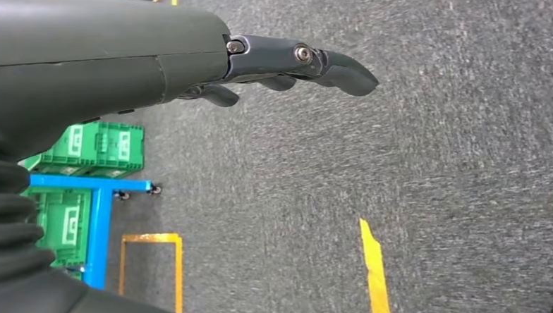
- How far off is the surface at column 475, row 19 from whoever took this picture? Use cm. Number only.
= 49
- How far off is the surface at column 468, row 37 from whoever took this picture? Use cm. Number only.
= 50
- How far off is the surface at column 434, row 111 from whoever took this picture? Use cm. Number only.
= 52
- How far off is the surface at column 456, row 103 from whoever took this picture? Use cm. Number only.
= 50
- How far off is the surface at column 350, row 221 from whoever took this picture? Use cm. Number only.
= 61
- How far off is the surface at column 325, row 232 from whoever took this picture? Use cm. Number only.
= 65
